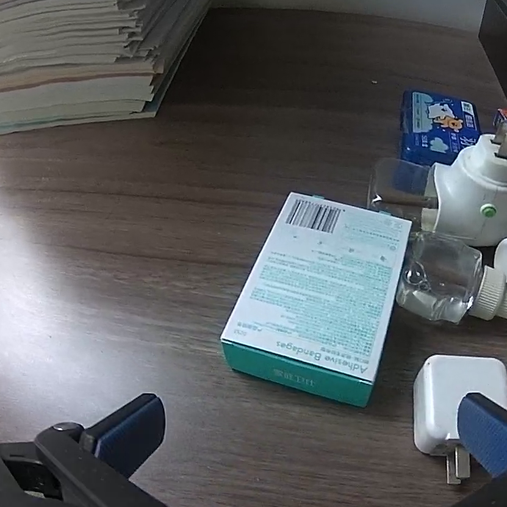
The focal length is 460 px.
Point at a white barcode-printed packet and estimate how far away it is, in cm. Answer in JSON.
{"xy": [309, 319], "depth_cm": 20.3}
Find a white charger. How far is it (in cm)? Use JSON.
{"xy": [445, 379], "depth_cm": 19.1}
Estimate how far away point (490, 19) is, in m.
0.423
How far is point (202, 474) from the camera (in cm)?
19.1
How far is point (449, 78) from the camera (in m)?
0.401
